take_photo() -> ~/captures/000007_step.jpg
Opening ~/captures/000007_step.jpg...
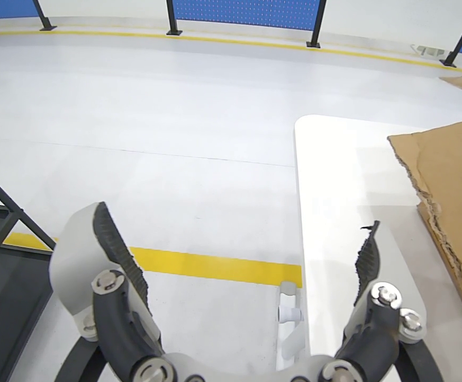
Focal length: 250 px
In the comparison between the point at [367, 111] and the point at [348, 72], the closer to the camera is the point at [367, 111].
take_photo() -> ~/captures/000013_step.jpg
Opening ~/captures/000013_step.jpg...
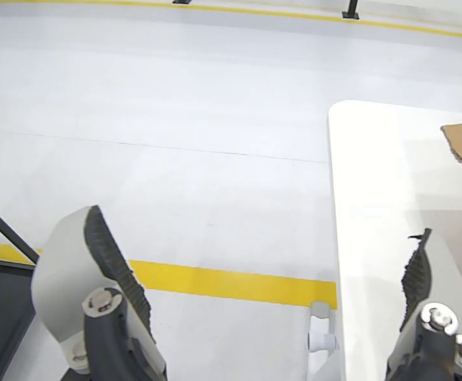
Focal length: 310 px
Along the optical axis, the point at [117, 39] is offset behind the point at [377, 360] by 6.4 feet.
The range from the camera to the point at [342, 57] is 6.6 feet.
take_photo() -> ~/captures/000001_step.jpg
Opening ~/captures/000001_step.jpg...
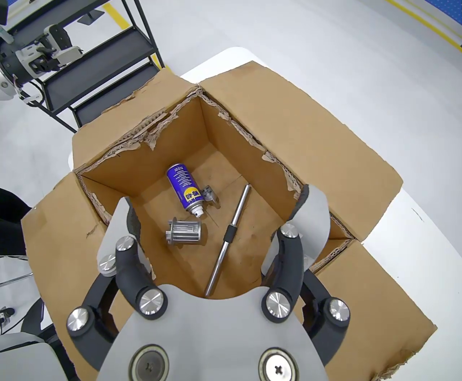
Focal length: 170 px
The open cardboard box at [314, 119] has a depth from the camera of 0.8 feet.
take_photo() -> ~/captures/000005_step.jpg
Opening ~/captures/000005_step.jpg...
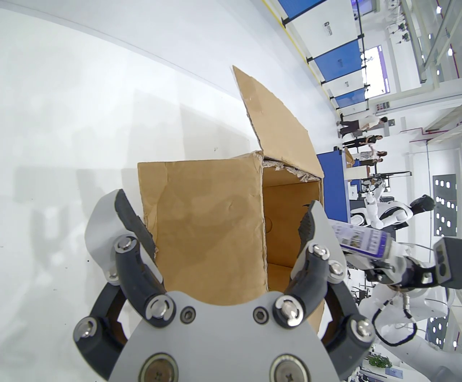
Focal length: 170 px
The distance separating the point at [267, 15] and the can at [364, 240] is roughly 11.1 feet.
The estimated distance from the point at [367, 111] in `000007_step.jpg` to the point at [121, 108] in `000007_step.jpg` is 5.5 feet.
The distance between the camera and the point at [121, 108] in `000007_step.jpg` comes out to 5.6 feet.
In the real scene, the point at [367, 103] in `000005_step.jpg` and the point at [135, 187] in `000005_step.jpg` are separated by 25.8 feet, point to point.
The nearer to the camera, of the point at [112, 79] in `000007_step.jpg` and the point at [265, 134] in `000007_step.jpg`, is the point at [265, 134] in `000007_step.jpg`.
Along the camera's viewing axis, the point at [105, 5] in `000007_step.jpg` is 8.2 feet out.
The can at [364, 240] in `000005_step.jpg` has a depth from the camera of 0.9 feet.
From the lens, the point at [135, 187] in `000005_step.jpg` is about 0.8 feet away.
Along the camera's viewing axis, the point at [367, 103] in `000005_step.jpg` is 18.1 feet out.
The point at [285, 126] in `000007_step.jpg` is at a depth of 5.3 feet.
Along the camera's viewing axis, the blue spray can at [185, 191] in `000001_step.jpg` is 1.1 feet out.
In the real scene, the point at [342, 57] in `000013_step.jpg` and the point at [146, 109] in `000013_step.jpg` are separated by 4.2 feet, point to point.
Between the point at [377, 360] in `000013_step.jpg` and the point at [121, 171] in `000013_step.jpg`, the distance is 4.2 feet.
